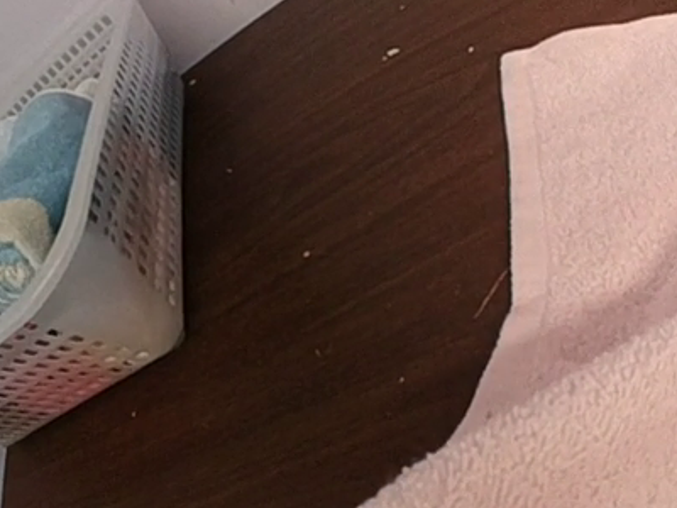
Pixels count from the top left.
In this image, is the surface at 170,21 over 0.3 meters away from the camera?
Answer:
Yes
